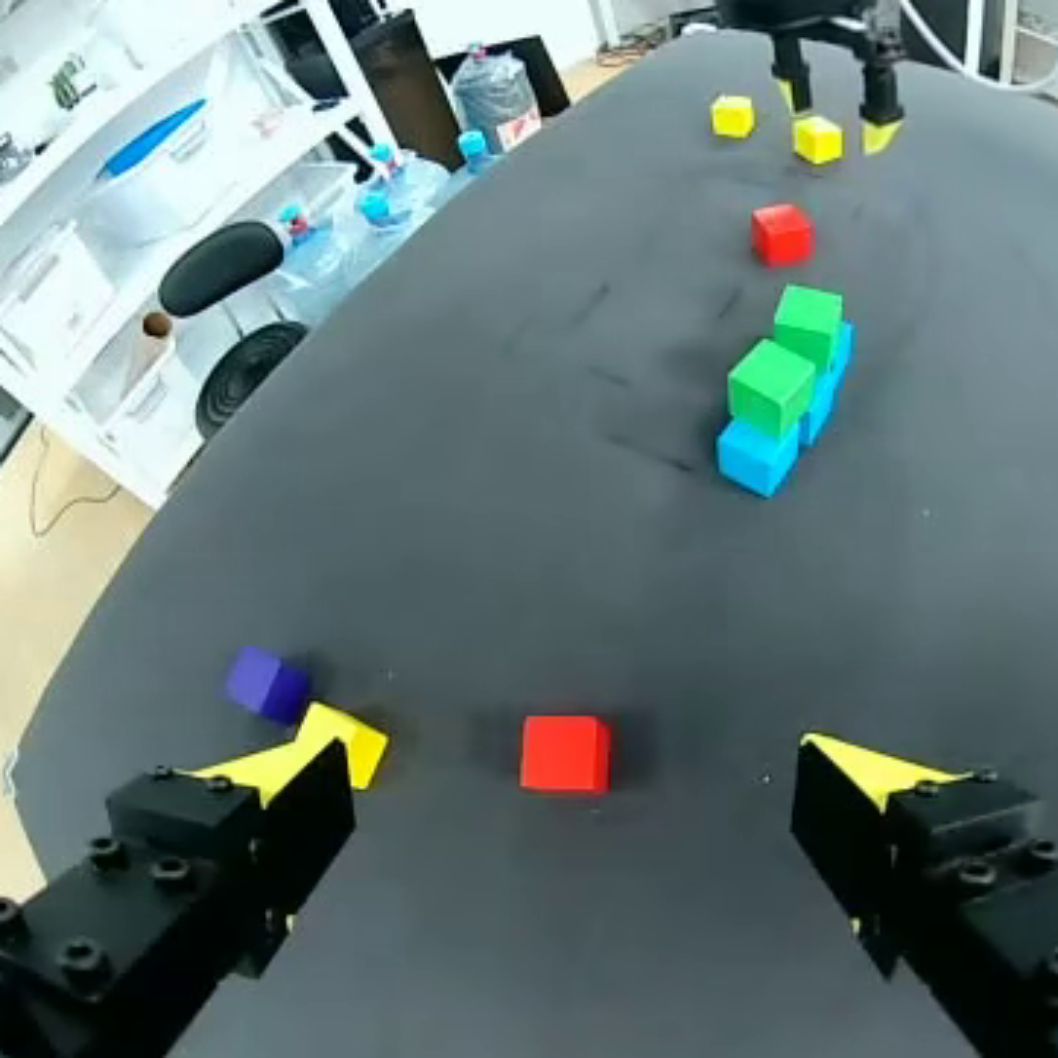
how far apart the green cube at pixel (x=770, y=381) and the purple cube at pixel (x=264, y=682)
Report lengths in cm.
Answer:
28.4 cm
